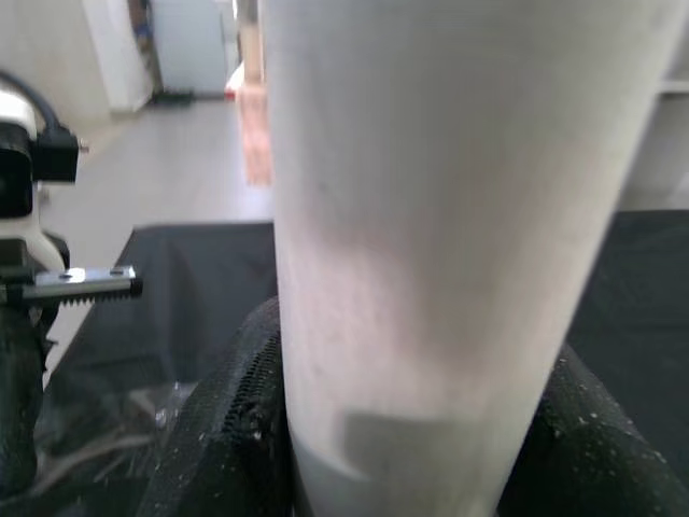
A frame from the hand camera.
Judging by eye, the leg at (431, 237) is 5.0 cm from the camera.
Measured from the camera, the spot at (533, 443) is 6.1 cm away.
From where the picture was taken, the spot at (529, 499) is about 6.1 cm away.
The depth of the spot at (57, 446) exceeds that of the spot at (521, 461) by 17.8 cm.
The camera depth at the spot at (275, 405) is 6.1 cm.
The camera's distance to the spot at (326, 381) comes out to 5.6 cm.
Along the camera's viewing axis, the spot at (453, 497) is 5.9 cm out.
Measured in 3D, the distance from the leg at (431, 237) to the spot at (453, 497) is 3.6 cm.
